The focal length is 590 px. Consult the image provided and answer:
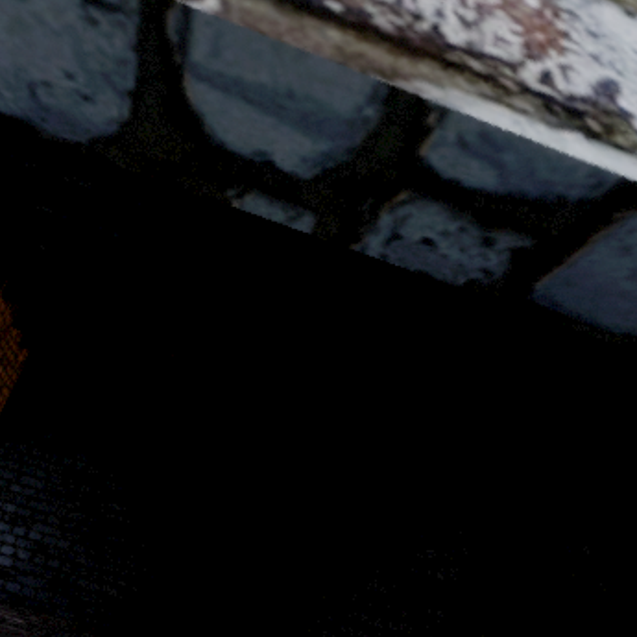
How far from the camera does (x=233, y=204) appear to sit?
2.63 feet

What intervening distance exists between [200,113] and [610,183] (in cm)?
45

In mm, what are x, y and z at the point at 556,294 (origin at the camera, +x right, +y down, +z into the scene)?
(324, -38, 824)

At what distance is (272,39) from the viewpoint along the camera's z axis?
54cm

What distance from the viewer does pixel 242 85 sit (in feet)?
1.97

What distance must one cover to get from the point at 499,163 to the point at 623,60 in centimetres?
21

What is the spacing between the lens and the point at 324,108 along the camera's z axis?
0.60 meters

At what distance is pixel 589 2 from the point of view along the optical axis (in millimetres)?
699

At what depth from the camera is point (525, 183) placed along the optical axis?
25.2 inches

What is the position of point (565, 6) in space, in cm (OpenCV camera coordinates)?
(29, -37, 68)

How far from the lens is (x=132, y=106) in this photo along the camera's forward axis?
66 cm

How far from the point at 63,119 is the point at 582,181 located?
614 millimetres

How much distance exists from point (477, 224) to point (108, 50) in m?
0.47

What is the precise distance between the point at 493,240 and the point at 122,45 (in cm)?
49

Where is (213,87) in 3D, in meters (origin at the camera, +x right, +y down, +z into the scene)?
(-0.11, -0.25, 0.61)

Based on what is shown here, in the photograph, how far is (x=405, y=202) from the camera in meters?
0.71

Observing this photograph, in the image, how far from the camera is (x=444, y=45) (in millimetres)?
599
